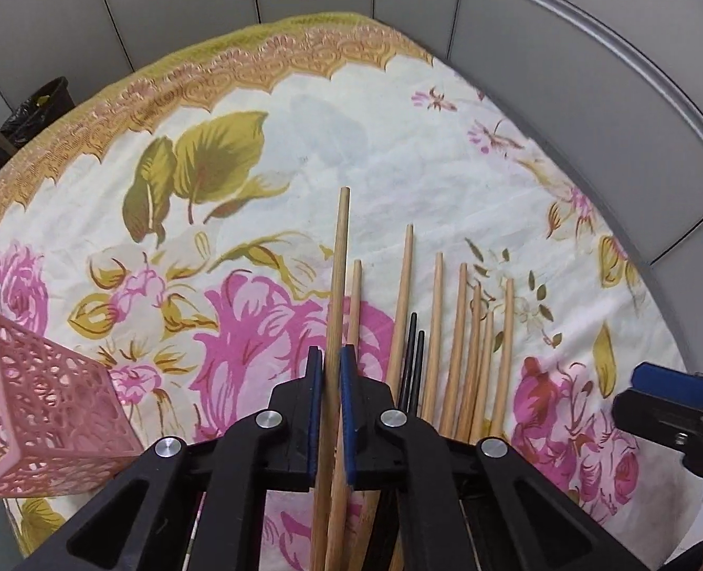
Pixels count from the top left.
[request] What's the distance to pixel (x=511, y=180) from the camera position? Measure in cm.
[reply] ~23.0 cm
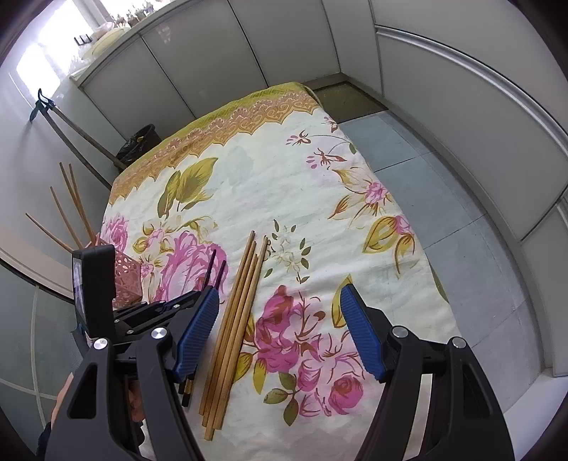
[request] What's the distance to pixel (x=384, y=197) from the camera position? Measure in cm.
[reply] ~24.1 cm
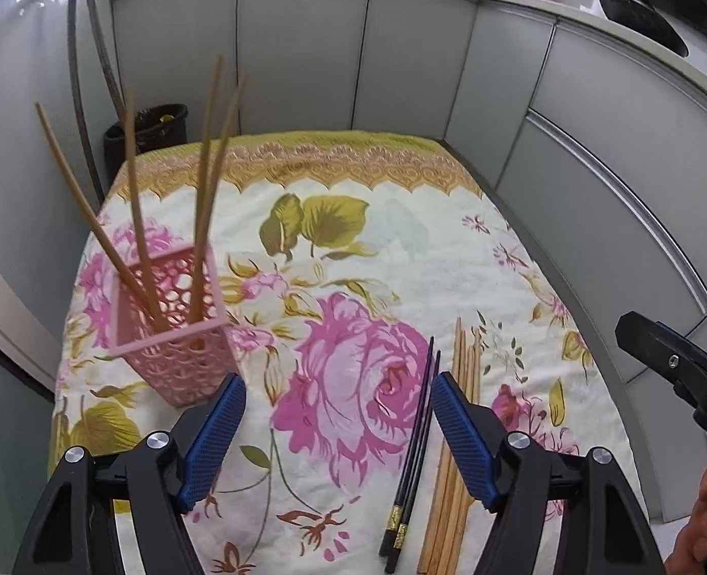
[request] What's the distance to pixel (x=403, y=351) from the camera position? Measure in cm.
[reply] ~28.2 cm
